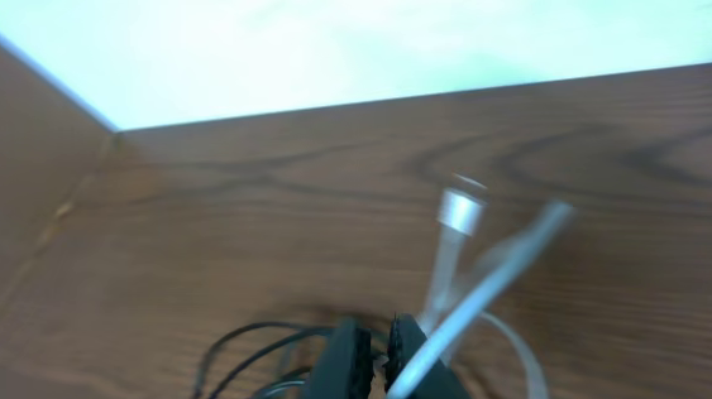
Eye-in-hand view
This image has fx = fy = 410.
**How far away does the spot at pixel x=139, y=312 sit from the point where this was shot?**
43.7 centimeters

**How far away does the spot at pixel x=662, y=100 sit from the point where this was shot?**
35.0 centimeters

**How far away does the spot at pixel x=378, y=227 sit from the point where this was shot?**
38.6 centimeters

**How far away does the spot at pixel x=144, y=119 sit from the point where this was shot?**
63.4 centimeters

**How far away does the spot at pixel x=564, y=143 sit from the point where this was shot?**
36.3 centimeters

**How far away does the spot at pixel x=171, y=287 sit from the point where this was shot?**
44.0 centimeters

